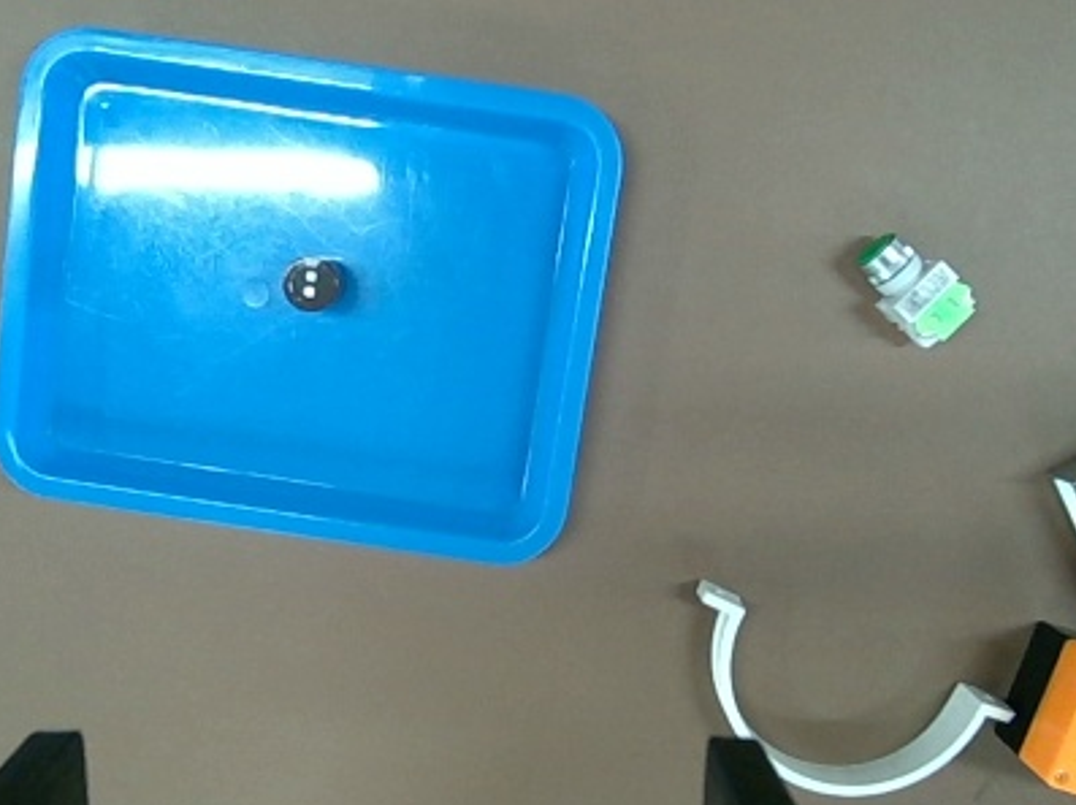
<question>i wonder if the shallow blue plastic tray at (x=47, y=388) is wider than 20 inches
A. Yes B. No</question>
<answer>B</answer>
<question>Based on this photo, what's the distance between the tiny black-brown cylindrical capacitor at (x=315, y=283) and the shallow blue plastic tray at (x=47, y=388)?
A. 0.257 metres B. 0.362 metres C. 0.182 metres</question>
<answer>C</answer>
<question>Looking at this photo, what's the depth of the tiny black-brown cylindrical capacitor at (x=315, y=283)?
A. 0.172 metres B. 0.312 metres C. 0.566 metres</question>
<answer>C</answer>
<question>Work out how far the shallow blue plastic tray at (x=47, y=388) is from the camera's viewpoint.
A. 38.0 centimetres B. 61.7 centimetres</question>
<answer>B</answer>
